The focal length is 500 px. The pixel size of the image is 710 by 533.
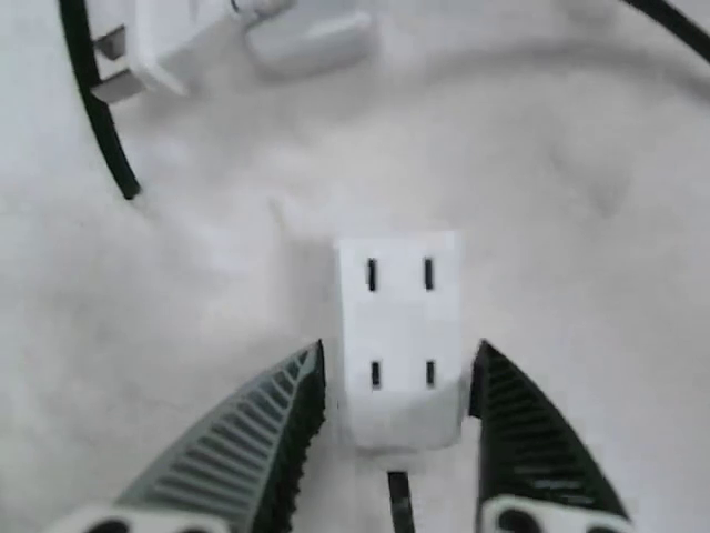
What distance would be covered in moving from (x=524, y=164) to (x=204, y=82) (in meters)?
0.078

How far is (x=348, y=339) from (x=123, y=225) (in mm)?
68

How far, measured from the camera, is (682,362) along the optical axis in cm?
12.4

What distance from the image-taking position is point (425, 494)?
140 millimetres

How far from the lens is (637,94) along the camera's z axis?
112 millimetres

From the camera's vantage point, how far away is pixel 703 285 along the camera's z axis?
0.119 metres

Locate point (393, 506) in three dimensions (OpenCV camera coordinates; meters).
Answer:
(0.014, 0.069, 0.142)

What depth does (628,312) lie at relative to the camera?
0.402 feet

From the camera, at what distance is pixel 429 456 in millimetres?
137

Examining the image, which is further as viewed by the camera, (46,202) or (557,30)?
(46,202)

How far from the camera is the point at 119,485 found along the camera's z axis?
15.2 centimetres

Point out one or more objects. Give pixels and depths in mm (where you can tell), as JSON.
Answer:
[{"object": "white counter", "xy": [577, 222], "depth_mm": 119}, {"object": "outlet socket block", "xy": [399, 301], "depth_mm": 115}, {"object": "black cord", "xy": [399, 504]}, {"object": "loose two-prong plug", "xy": [144, 43]}]

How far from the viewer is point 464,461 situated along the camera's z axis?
0.444 ft

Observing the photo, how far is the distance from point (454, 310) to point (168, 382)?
0.270ft

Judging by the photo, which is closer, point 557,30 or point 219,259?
point 557,30

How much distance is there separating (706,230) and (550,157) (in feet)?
0.131

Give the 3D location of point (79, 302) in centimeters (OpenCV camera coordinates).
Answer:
(-7.4, 1.2, 14.1)
